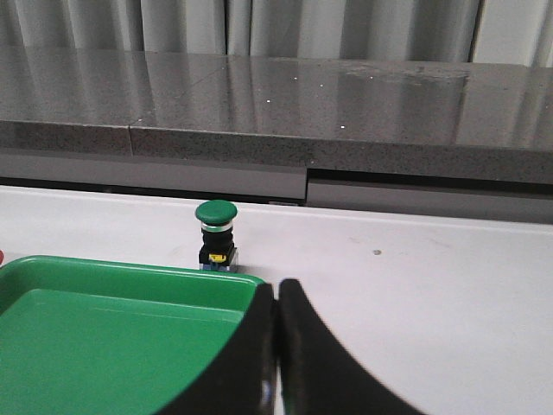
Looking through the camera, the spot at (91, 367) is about 13 inches away.
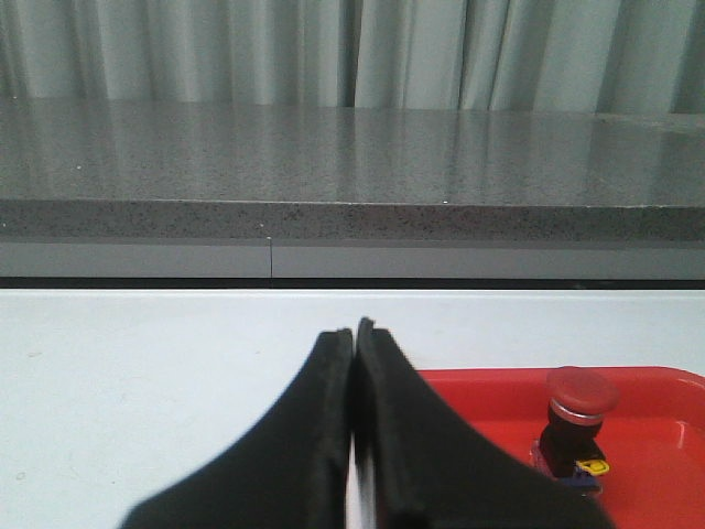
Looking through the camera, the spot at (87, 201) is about 21 inches away.
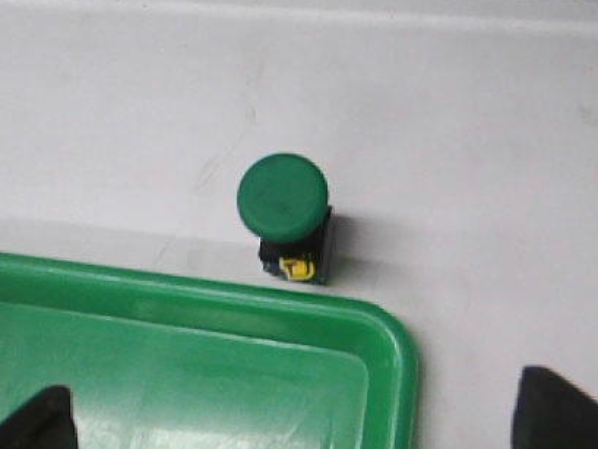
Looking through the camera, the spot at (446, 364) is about 13 inches away.
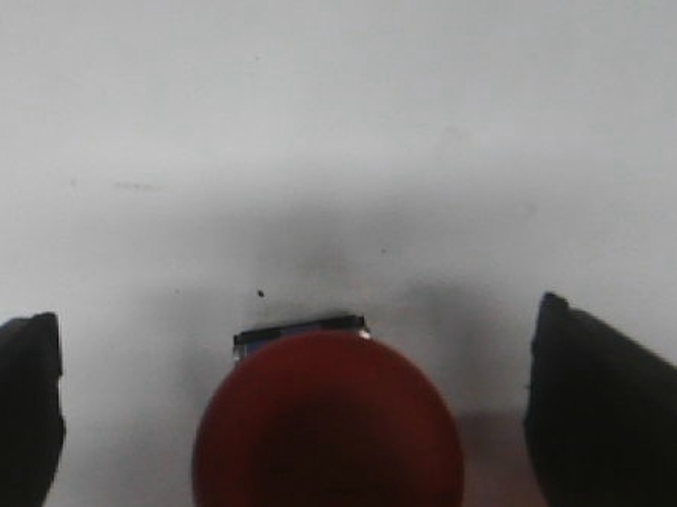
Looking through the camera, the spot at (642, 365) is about 4 inches away.
